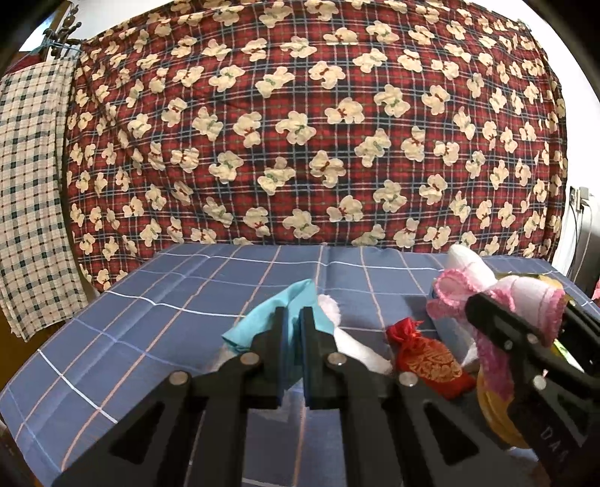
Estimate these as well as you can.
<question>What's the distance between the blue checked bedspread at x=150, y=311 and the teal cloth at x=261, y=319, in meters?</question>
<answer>0.244 meters.</answer>
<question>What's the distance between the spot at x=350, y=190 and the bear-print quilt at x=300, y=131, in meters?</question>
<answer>0.155 meters.</answer>
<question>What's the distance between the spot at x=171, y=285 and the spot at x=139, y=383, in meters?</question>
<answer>0.204 meters.</answer>
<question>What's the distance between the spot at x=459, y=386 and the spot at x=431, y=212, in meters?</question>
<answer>0.418 meters.</answer>
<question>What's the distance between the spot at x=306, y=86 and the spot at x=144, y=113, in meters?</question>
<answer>0.394 meters.</answer>
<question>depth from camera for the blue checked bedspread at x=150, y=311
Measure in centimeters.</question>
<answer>27.2 centimeters.</answer>
